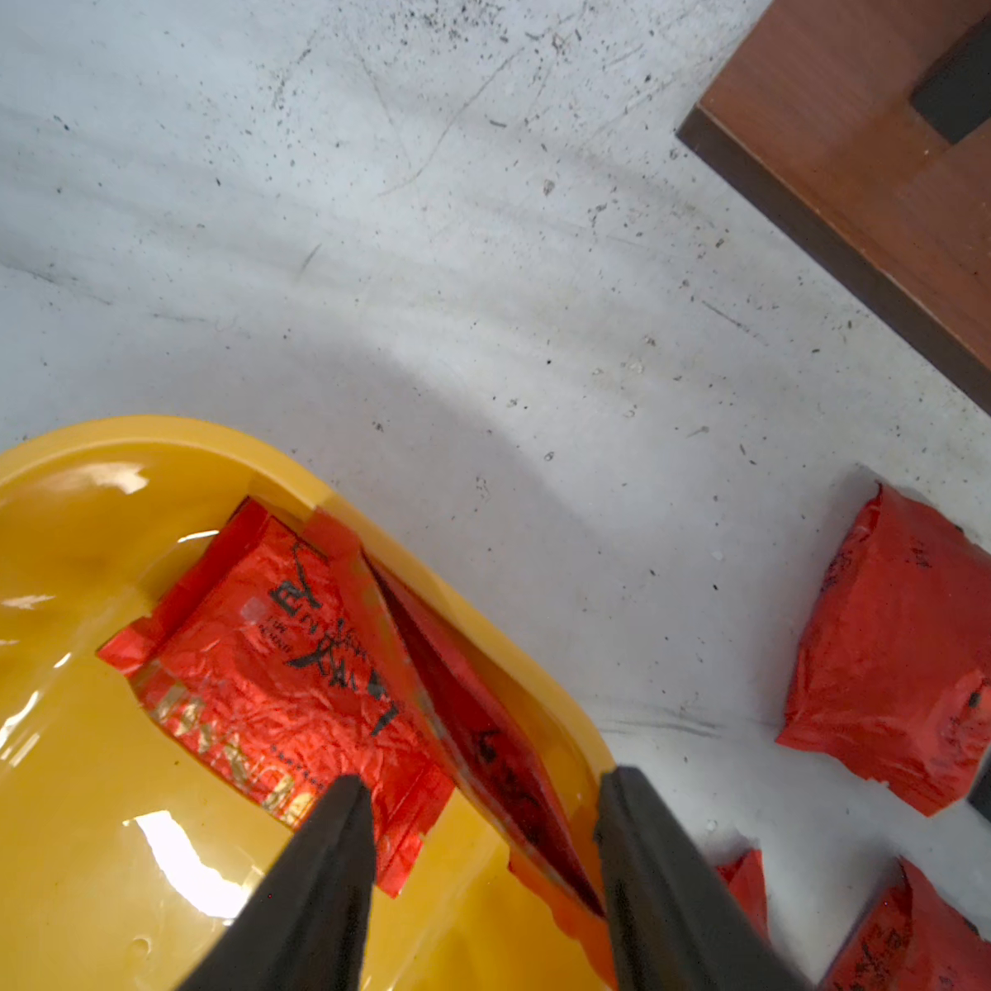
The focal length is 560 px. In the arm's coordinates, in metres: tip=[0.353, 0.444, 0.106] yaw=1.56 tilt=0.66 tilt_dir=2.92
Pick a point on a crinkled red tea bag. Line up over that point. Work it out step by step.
Crinkled red tea bag: at (914, 658)
Spot straight below the gripper: (477, 780)
Offset right in the picture ≈ 0.144 m
Offset up in the picture ≈ 0.015 m
Picture right, in the arm's axes = (cos(yaw), sin(yaw)) = (cos(1.56), sin(1.56)) = (0.011, 1.000)
Picture up, in the arm's axes = (-sin(yaw), cos(yaw)) = (-1.000, 0.011)
Move = offset right × picture right + offset up × picture up = 0.144 × (0.011, 1.000) + 0.015 × (-1.000, 0.011) = (-0.013, 0.144) m
Target = tip + move = (0.353, 0.444) + (-0.013, 0.144) = (0.340, 0.588) m
Distance to move = √((-0.013)² + 0.144²) = 0.145 m
Already lined up (within 0.02 m)? 0.145 ≥ 0.02, so no
